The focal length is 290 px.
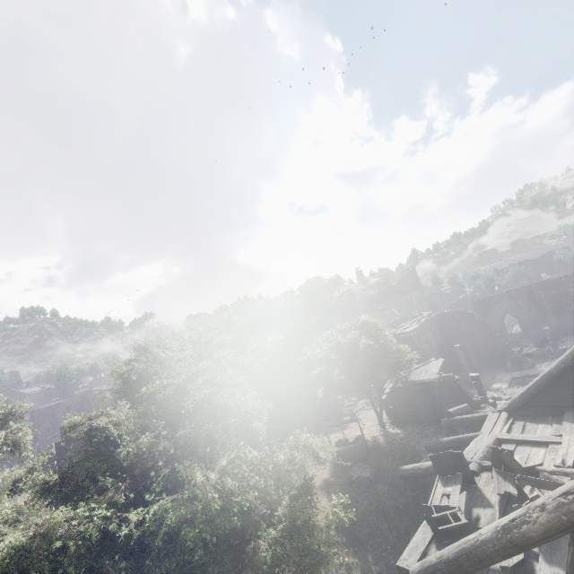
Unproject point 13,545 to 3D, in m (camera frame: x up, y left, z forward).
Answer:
(-3.98, 4.21, 4.41)

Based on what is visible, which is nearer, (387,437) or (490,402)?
(387,437)

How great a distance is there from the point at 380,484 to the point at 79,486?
12.1m

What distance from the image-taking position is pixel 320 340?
20.3 meters

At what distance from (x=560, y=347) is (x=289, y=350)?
27.7 meters

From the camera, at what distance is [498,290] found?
232 ft

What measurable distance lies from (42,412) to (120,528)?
45.8 metres

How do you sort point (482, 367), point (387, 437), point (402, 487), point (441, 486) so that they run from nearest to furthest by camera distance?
point (441, 486)
point (402, 487)
point (387, 437)
point (482, 367)

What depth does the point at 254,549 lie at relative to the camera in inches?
238

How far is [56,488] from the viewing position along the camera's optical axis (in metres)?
5.90

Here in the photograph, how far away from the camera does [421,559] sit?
254 inches

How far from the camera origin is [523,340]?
37938 millimetres

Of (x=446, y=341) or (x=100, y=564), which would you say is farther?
(x=446, y=341)

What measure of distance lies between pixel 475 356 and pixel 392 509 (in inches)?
1114

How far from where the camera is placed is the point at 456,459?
8.67m

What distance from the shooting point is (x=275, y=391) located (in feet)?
72.9

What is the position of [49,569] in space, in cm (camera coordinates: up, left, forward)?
(-416, 350, 423)

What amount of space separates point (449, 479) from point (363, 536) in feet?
15.0

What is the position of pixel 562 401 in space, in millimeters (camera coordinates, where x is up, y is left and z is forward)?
(-4377, -10555, 10984)

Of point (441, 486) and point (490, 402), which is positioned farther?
point (490, 402)

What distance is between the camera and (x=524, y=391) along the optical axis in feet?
38.3

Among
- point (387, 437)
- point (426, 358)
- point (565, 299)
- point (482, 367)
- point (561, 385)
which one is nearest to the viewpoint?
point (561, 385)

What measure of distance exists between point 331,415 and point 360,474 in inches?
627
